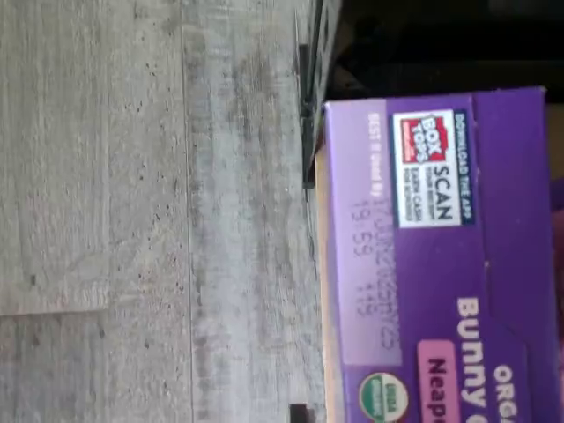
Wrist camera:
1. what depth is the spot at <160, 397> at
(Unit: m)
roughly 0.371 m
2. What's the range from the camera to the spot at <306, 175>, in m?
roughly 0.380 m
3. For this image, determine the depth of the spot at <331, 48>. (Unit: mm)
roughly 175 mm
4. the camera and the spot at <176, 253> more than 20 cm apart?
yes
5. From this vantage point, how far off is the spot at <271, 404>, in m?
roughly 0.372 m
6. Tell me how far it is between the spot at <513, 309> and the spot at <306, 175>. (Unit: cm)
roughly 27.7 cm
